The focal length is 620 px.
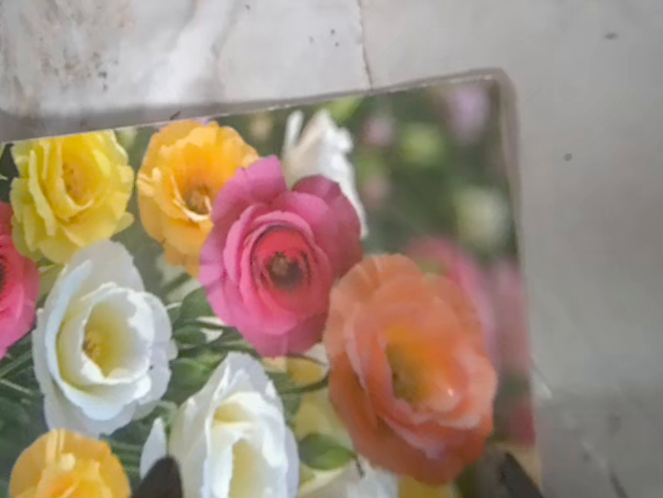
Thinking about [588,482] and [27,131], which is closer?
[588,482]

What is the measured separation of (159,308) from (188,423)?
0.02 metres

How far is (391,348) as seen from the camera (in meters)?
0.11

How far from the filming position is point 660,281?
89 millimetres

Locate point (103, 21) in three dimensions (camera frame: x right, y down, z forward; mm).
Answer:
(-53, -49, 137)

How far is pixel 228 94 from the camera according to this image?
0.398 feet

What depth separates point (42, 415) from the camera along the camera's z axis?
0.14 metres

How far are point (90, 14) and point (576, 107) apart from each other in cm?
10.9

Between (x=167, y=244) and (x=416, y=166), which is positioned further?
(x=167, y=244)

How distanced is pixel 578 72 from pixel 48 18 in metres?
0.12

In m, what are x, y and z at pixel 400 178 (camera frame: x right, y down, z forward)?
(0.012, -0.012, 0.104)

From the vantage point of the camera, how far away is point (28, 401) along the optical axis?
0.461 ft

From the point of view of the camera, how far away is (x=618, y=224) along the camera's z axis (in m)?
0.09

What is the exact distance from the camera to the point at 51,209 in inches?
5.42

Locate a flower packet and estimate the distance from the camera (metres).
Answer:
(227, 278), 0.120 metres

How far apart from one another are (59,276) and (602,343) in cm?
10.8

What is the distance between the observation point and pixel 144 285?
129mm

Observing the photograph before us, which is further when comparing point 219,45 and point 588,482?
point 219,45
